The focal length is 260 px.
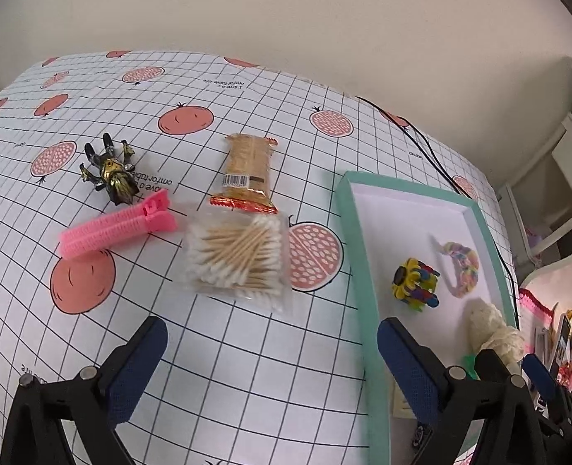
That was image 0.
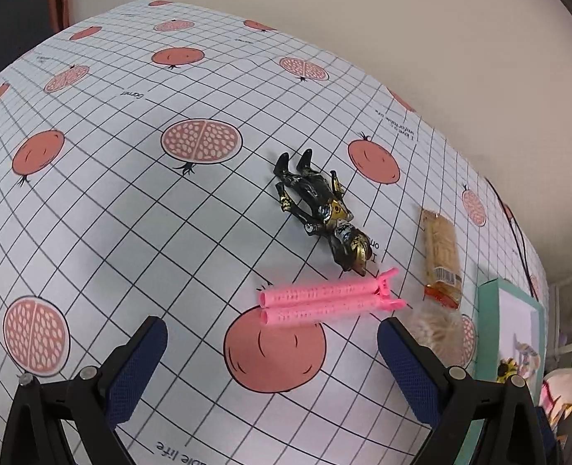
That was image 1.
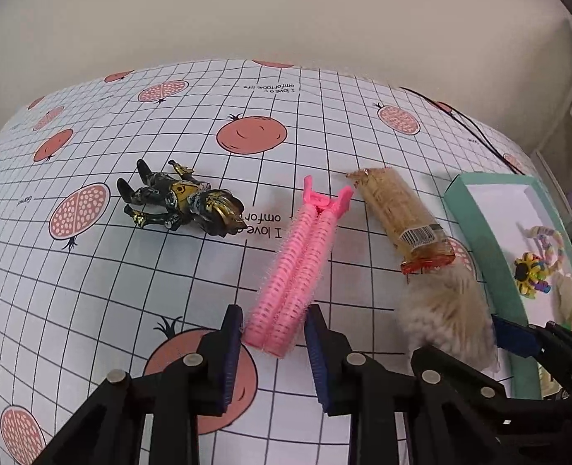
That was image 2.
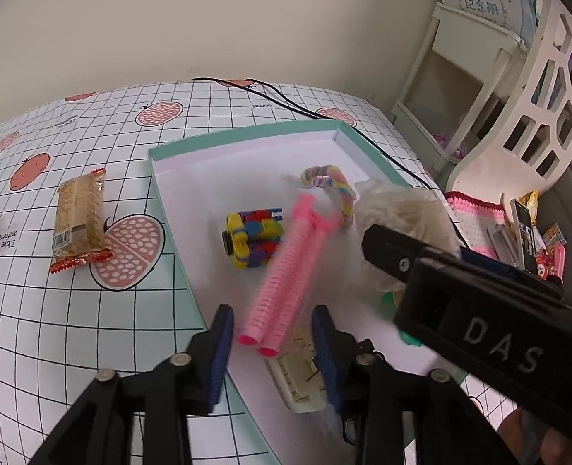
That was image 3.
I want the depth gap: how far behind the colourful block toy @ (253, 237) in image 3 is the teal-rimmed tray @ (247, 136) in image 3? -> Close to 0.088 meters.
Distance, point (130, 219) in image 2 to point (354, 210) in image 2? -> It comes to 0.174 meters.
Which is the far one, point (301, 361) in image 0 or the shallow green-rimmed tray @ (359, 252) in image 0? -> the shallow green-rimmed tray @ (359, 252) in image 0
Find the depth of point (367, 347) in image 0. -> Somewhere near 0.177 meters.
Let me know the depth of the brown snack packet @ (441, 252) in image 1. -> I'd say 0.201 meters.
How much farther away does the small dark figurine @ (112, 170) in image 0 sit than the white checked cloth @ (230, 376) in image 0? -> Roughly 0.029 meters farther from the camera.
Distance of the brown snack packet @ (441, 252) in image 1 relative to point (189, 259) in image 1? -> The distance is about 0.212 meters.
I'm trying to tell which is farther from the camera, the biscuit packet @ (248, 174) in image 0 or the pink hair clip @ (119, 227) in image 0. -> It's the biscuit packet.
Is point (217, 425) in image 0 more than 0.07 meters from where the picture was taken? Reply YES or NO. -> YES
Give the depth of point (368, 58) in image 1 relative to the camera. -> I'd estimate 0.368 meters.
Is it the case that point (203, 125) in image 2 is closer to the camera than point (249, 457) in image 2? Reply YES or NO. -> NO
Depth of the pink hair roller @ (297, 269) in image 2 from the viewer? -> Somewhere near 0.122 meters.
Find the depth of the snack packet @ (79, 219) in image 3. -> It's roughly 0.144 meters from the lens.
